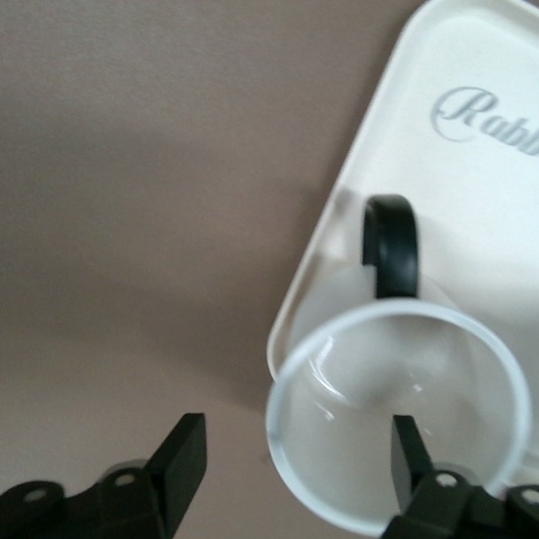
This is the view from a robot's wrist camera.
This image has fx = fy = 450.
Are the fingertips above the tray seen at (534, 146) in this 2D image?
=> No.
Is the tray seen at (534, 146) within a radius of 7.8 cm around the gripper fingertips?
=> No.
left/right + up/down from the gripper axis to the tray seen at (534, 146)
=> 11.4 cm right / 12.3 cm up.
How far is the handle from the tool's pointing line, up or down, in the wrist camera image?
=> 8.1 cm up.
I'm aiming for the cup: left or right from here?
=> Right.
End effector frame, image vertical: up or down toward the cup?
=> Up.
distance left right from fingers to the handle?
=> 3.3 cm right.
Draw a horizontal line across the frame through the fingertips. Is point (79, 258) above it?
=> Yes.
